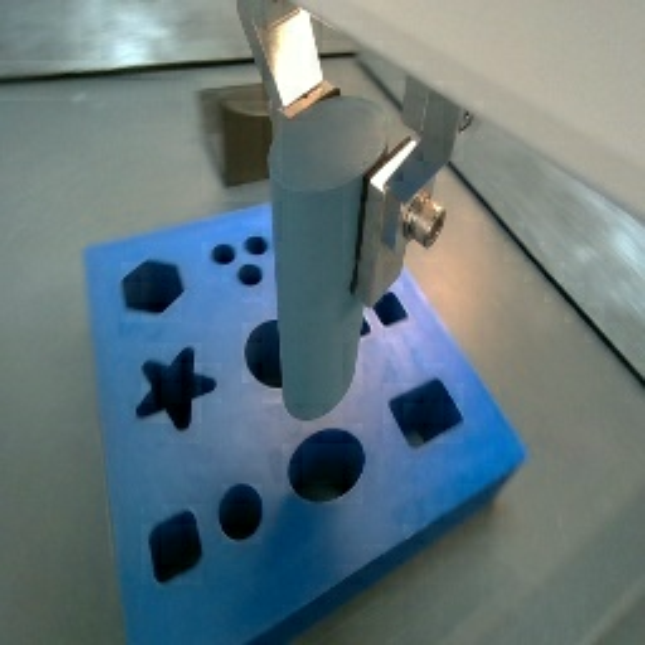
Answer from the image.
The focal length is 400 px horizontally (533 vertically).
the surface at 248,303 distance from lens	0.280 metres
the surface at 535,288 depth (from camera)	0.407 metres
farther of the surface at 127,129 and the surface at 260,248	The surface at 127,129
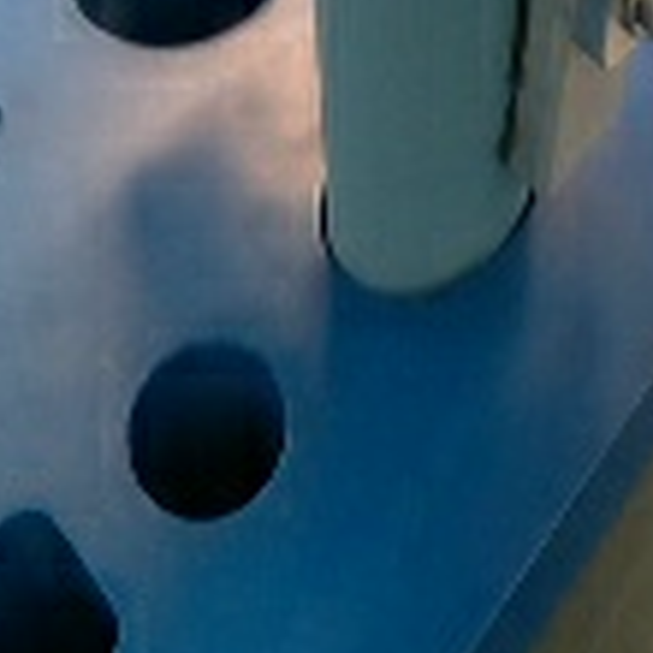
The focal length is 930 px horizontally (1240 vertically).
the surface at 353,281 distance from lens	0.150 metres
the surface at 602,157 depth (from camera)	0.161 metres
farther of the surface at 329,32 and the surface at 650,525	The surface at 650,525
